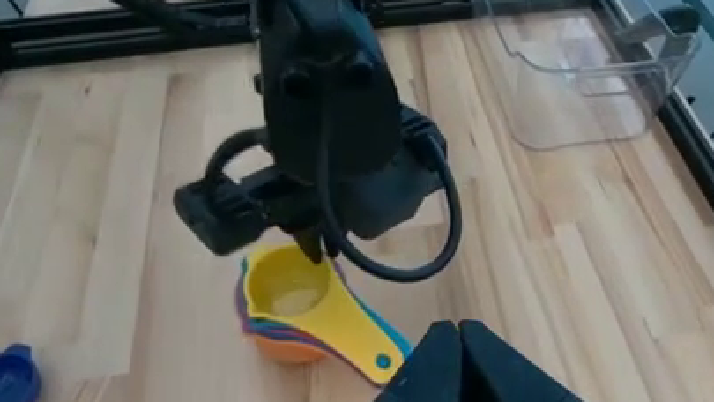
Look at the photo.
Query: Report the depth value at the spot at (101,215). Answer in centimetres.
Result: 56.7 cm
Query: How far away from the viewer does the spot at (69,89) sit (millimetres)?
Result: 693 mm
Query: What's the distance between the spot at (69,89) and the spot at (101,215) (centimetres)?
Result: 20.6 cm
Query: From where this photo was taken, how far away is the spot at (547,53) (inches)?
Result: 26.5 in
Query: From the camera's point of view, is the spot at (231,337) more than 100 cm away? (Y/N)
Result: N
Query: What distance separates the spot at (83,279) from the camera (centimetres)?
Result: 52.2 cm
